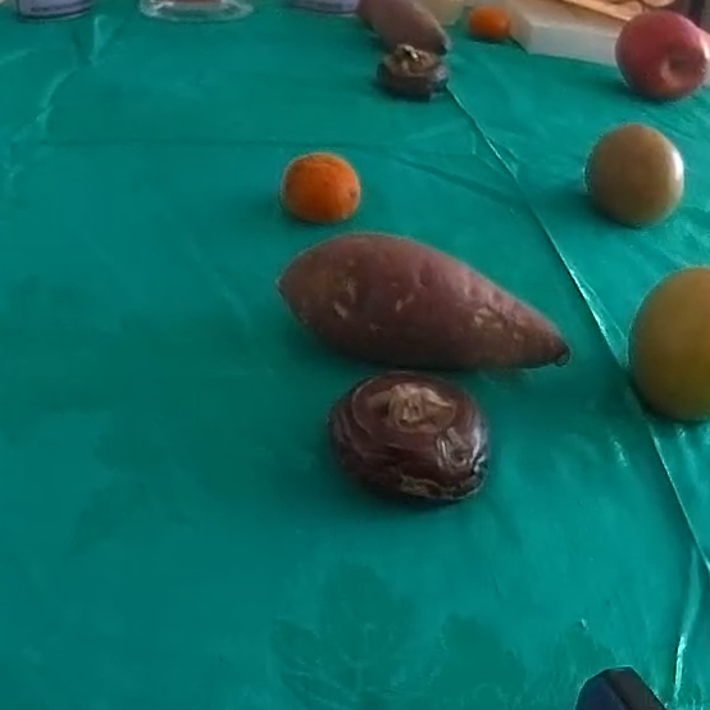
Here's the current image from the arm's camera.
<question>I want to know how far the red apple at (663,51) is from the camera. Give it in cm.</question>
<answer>around 43.3cm</answer>
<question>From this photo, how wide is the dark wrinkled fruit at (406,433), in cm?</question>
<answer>around 4.4cm</answer>
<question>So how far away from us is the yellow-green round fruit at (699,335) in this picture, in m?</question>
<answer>around 0.218m</answer>
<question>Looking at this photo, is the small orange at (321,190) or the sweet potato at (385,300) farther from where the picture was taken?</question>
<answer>the small orange</answer>
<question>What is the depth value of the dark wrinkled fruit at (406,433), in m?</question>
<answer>around 0.204m</answer>
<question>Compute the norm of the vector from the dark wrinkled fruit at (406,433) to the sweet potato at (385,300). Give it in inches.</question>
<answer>around 1.9in</answer>
